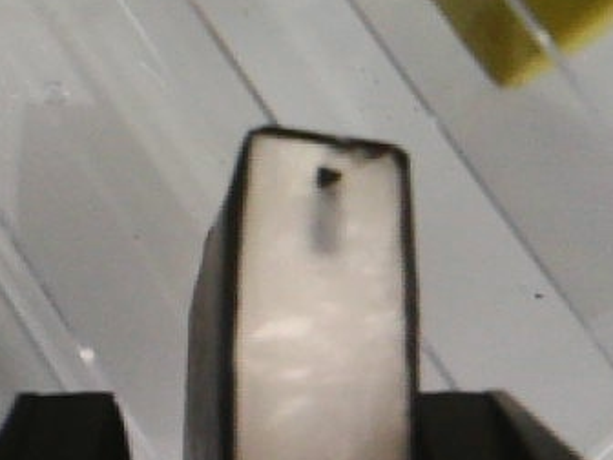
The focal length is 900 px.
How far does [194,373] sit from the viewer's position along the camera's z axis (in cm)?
14.0

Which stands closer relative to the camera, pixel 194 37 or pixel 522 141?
pixel 194 37

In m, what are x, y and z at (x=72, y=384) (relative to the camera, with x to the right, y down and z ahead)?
(-0.066, 0.043, 0.248)

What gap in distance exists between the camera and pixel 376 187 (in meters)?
0.109

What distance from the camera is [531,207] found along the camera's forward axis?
30.8 cm

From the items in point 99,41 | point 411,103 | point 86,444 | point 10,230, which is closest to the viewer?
point 86,444

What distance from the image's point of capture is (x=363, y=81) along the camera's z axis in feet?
0.985

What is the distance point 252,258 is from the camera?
4.07 inches

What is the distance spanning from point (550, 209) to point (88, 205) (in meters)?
0.154

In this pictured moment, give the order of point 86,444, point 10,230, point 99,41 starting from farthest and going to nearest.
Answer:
point 99,41 → point 10,230 → point 86,444

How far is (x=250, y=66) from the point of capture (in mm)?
290

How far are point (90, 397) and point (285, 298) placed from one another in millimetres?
27

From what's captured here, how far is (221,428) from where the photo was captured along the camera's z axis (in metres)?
0.099

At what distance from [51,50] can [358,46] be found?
10.1cm

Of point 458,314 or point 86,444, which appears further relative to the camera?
point 458,314

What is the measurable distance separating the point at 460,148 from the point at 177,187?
98mm

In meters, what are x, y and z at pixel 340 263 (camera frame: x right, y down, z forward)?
(0.004, 0.004, 0.106)

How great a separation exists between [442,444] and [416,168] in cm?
20.0

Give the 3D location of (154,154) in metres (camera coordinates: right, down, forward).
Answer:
(-0.047, -0.023, 0.273)

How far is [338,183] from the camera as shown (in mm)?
108

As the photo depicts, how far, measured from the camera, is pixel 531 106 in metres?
0.318

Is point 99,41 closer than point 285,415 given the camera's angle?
No

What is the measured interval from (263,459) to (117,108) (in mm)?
193
